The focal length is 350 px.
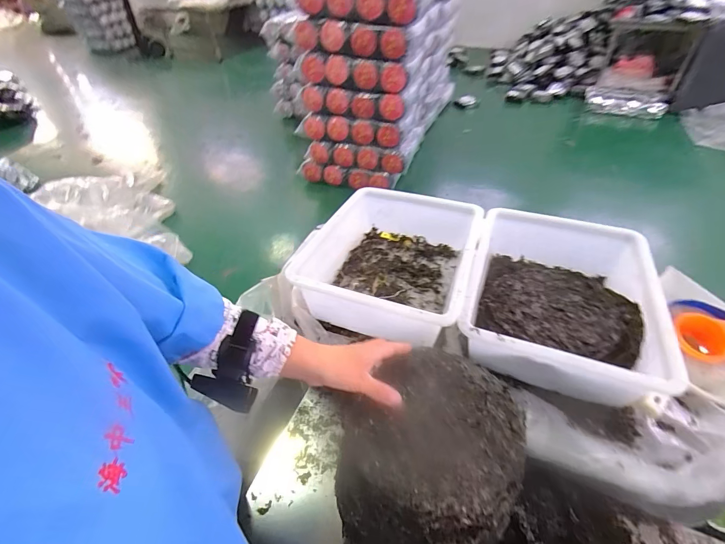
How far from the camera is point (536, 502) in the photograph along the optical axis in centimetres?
54.8

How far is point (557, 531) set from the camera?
0.533 metres

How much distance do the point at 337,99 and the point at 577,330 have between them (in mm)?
2228

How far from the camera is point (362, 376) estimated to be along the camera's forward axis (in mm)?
416

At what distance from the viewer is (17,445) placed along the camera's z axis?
16.0 centimetres

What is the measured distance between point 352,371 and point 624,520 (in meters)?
0.537

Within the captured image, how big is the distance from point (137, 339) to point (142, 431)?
7.3cm

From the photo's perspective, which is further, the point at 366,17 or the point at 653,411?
the point at 366,17

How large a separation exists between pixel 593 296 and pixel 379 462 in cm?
46.8

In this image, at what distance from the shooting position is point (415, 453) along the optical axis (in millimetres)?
389

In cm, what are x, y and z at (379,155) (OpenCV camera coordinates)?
(11.6, -80.3, 245.4)

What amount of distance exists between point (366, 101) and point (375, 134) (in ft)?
0.705

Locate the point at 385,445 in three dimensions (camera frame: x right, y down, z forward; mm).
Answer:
(25, 196, 399)

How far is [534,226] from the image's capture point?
75.3 cm

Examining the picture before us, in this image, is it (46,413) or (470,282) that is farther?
(470,282)

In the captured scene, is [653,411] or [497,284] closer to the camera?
[653,411]

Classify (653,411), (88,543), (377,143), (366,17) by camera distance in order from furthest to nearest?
(377,143)
(366,17)
(653,411)
(88,543)

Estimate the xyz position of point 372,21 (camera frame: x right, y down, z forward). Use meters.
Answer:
(0.056, -1.420, 2.007)

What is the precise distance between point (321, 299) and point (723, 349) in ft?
2.194

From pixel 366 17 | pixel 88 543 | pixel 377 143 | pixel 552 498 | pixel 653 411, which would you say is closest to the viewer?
pixel 88 543

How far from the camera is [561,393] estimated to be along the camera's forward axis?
55.0 cm

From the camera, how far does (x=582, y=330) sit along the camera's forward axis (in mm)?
547

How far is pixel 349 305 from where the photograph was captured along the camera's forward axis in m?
0.549
